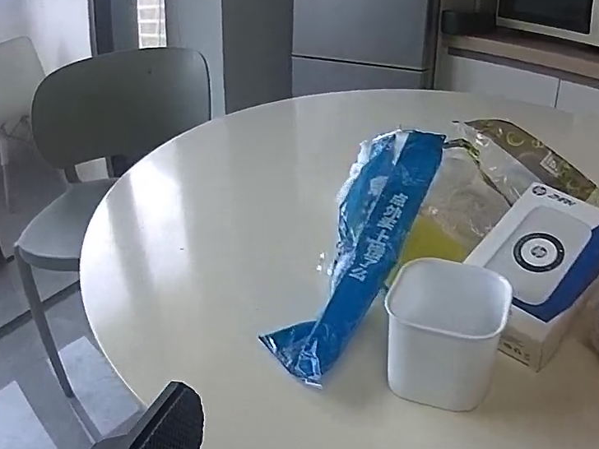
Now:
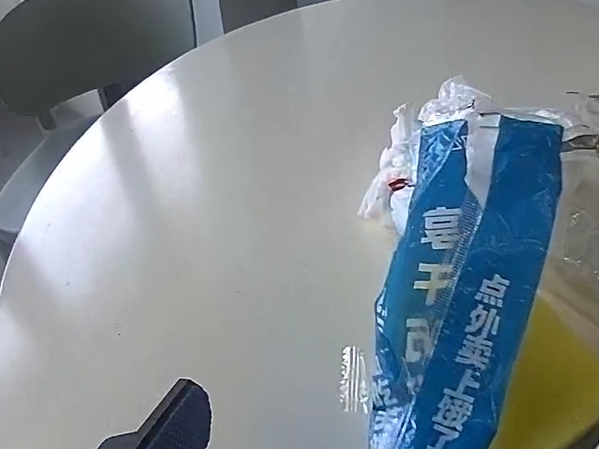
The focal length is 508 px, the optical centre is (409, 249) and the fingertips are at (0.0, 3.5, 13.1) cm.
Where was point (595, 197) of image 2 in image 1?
[468, 177]
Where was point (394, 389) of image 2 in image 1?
[346, 245]
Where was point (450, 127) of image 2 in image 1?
[386, 138]
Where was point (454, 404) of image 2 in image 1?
[375, 247]
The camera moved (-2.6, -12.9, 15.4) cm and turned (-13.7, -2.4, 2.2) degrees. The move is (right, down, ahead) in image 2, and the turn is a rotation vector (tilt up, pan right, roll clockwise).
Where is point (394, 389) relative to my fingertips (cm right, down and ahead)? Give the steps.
Match in image 1: (346, 245)
Lens distortion: small
Corrected for the turn = (346, 245) rotated by (13.7, 2.4, -2.2) degrees = (364, 123)
Shift in y = 123 - 389 = -266 px
Pixels from centre = 123 - 249 = -126 px
Depth = (focal length * move down - pixels from centre * move ahead) / shift = (508 * (-12.9) - (-126) * 15.4) / (-266) = (-6553.2 - (-1940.4)) / (-266) = -4612.8 / (-266) = 17.3 cm
Right of the camera = (x - centre x) * depth / focal length = (394 - 409) * 17.3 / 508 = -0.5 cm
Down from the camera = (y - centre y) * depth / focal length = (389 - 249) * 17.3 / 508 = 4.8 cm
From the fingertips = (right, down, depth) - fingertips = (-0.5, 4.8, 17.3) - (0.0, 3.5, 13.1) = (-0.5, 1.3, 4.2) cm
Between the fingers? no
